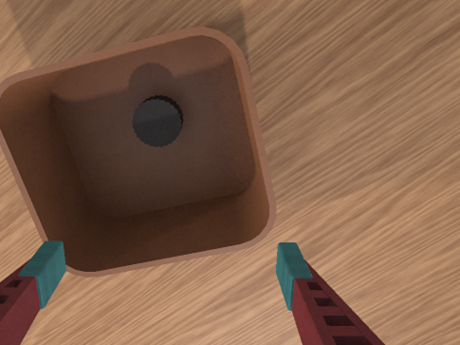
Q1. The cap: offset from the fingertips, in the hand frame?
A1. left by 0.027 meters / up by 0.004 meters / forward by 0.177 meters

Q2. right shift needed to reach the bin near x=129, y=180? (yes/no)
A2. no

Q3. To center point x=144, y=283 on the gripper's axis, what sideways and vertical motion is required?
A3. left by 0.050 meters / down by 0.181 meters

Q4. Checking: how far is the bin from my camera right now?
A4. ~0.317 meters

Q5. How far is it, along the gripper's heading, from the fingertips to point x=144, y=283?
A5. ~0.204 meters

